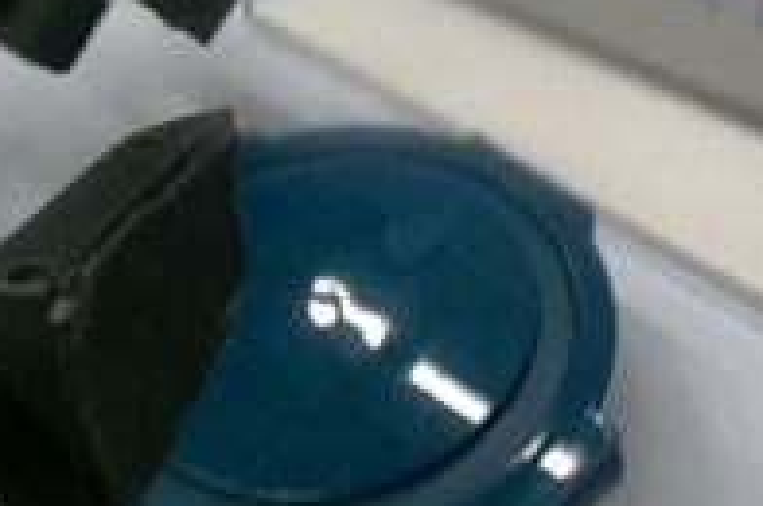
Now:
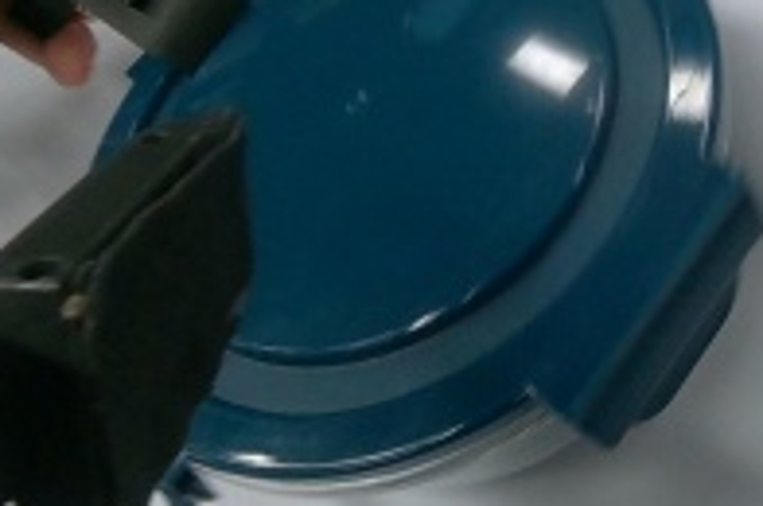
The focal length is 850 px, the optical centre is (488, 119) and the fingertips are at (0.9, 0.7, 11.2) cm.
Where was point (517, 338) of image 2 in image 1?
out of view
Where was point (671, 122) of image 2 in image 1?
[571, 385]
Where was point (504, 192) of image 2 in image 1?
[434, 409]
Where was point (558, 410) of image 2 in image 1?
out of view
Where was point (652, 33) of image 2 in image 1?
[567, 307]
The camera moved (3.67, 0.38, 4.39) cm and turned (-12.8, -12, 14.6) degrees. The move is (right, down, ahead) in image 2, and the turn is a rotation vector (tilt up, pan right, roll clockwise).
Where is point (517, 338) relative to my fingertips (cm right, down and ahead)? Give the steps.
In image 1: out of view, so can't triangulate
Estimated depth ~ 13.6 cm
Right of the camera = (x - centre x) * depth / focal length = (517 - 488) * 13.6 / 850 = 0.5 cm
Down from the camera = (y - centre y) * depth / focal length = (338 - 119) * 13.6 / 850 = 3.5 cm
Offset = (right, down, depth) - fingertips = (0.5, 3.5, 13.6) - (0.9, 0.7, 11.2) = (-0.4, 2.8, 2.4) cm
Between the fingers? no
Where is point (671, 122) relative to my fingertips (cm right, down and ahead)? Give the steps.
In image 1: (571, 385)
Lens distortion: small
Corrected for the turn = (571, 385) rotated by (12.8, 12, -14.6) degrees = (791, 144)
Disparity in x = 791 - 671 = 120 px
Pixels from centre = 791 - 488 = 303 px
Depth = (focal length * move right - pixels from centre * move ahead) / disparity = (850 * 3.67 - 303 * 4.39) / 120 = (3119.5 - 1330.17) / 120 = 1789.33 / 120 = 14.9 cm
Right of the camera = (x - centre x) * depth / focal length = (671 - 488) * 14.9 / 850 = 3.2 cm
Down from the camera = (y - centre y) * depth / focal length = (122 - 119) * 14.9 / 850 = 0.1 cm
Offset = (right, down, depth) - fingertips = (3.2, 0.1, 14.9) - (0.9, 0.7, 11.2) = (2.3, -0.6, 3.7) cm
Between the fingers? no
